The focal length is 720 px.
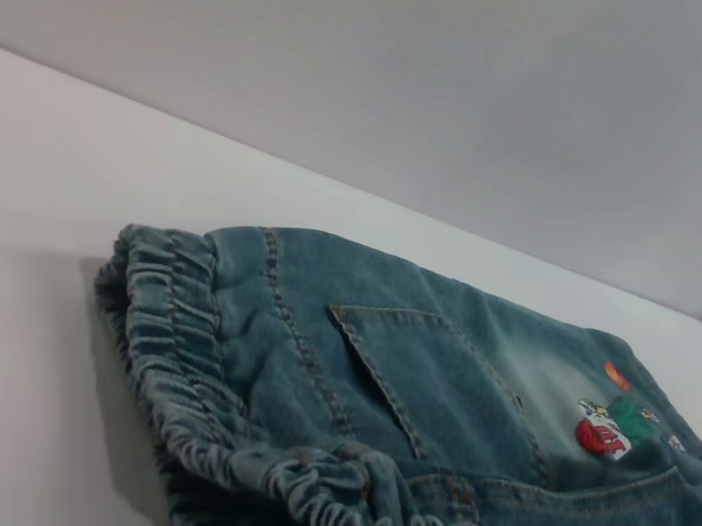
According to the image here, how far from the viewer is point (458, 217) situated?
0.635 meters

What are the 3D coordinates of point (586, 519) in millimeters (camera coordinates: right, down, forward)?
(104, 113, 321)

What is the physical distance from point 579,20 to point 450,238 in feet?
0.655

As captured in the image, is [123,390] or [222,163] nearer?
[123,390]

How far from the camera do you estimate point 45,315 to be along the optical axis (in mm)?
272

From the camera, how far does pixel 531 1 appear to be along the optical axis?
0.475m

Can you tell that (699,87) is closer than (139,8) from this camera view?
No

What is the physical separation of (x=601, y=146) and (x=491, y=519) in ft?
1.357

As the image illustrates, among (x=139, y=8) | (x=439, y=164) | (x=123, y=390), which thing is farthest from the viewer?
(x=439, y=164)

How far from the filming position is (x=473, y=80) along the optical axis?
51.5cm

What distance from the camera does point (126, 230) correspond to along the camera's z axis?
0.278 meters

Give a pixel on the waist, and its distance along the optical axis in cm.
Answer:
(181, 343), 27.1 cm

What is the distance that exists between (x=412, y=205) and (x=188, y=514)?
1.358 ft

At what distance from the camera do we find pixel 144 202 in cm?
37.1

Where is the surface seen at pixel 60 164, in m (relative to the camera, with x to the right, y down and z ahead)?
(-0.140, -0.048, 0.350)

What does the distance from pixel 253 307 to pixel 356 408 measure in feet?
0.215

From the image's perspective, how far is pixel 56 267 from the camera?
0.294 m

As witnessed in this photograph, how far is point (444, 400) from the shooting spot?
0.386 meters
